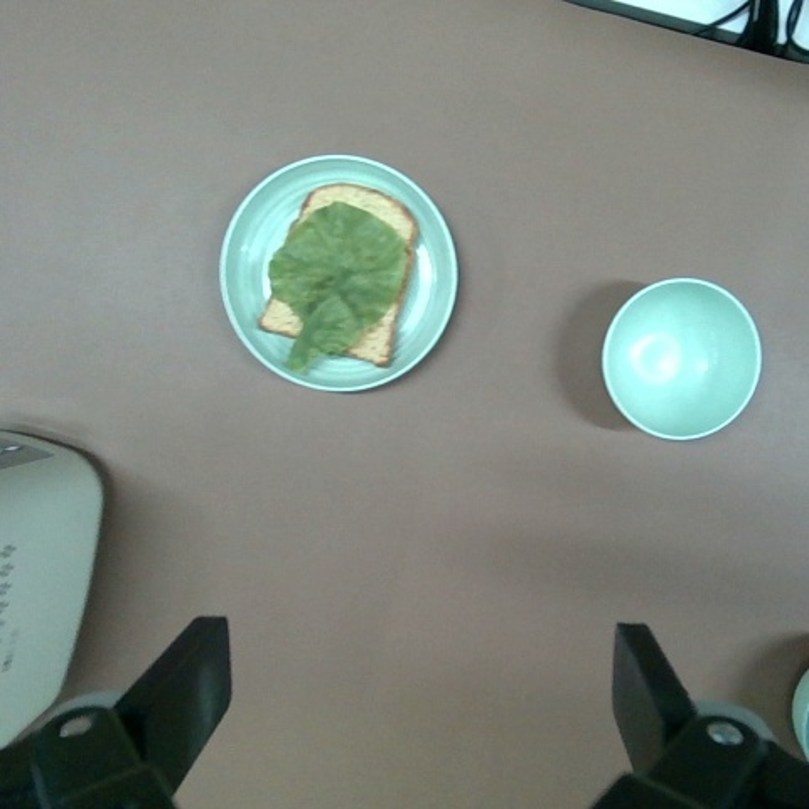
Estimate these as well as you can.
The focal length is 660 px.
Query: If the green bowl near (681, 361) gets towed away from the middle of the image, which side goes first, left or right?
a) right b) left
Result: a
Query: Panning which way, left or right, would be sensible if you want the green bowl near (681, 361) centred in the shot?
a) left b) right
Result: b
